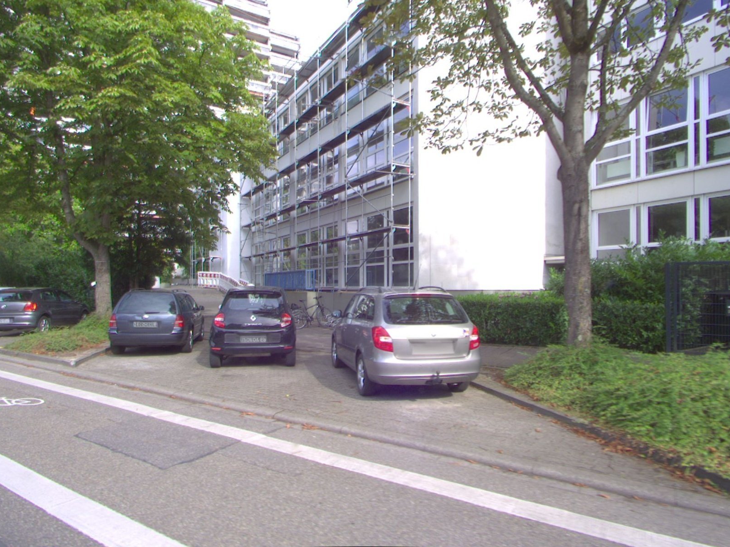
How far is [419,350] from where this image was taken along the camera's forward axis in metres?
5.75

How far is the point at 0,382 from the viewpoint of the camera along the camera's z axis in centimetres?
720

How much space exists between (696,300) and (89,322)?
642 inches

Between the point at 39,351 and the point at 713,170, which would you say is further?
the point at 713,170

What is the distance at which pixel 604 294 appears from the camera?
10601 mm

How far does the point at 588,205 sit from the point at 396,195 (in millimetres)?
10083

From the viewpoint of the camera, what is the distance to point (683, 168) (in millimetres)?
14885

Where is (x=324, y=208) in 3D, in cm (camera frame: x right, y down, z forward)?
(-190, -296, 2116)

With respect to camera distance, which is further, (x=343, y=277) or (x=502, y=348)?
(x=343, y=277)

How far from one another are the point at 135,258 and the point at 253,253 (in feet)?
37.2

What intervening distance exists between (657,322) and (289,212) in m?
18.5

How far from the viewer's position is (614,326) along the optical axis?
978 centimetres

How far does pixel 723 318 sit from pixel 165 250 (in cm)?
2021

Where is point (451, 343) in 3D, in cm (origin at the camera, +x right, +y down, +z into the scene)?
(113, 88, 586)

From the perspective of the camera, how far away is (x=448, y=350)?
5.75m

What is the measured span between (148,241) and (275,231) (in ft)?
28.5

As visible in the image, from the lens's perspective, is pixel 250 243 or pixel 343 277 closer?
pixel 343 277

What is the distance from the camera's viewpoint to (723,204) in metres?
16.0

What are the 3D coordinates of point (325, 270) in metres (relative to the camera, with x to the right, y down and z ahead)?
(-1.91, -0.12, 21.26)

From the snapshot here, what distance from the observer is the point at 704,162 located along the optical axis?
14.2 meters

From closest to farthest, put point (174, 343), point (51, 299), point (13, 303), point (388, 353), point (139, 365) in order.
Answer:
point (388, 353)
point (139, 365)
point (174, 343)
point (13, 303)
point (51, 299)

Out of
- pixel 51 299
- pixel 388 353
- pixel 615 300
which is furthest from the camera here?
pixel 51 299

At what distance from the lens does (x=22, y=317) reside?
43.5 feet
